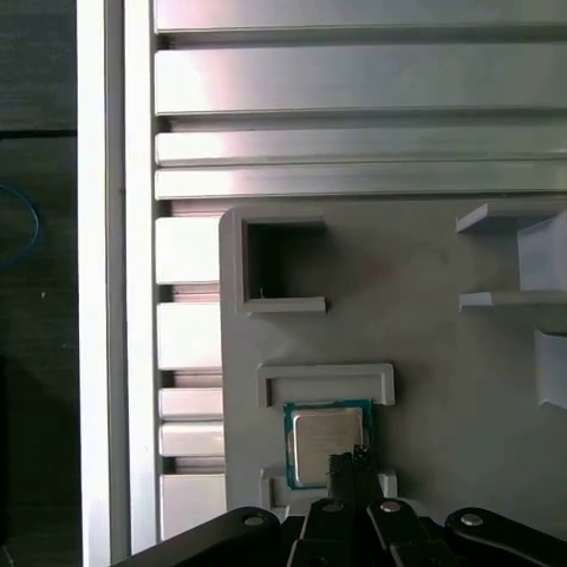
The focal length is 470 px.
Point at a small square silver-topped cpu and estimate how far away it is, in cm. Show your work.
Pixel: (326, 431)
Opposite edges: (290, 448), (353, 446)
Apparent size = √((353 - 290)² + (448 - 446)²) = 63 px
True size ≈ 2.7 cm
Depth = focal length · true size / apparent size = 470 · 2.7 / 63 = 20.1 cm
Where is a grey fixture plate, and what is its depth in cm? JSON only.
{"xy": [468, 437], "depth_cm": 20.9}
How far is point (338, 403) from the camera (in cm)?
19.9
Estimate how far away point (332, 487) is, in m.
0.14
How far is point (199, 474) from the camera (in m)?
0.22
